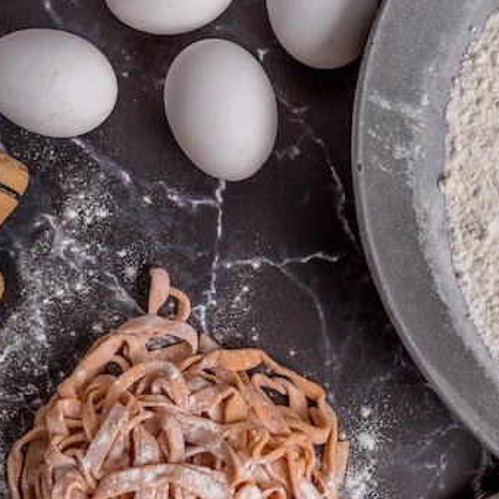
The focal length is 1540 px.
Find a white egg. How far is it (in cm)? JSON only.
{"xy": [220, 109], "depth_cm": 59.8}
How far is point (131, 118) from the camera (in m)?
0.63
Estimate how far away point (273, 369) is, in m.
0.64
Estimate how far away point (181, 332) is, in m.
0.63
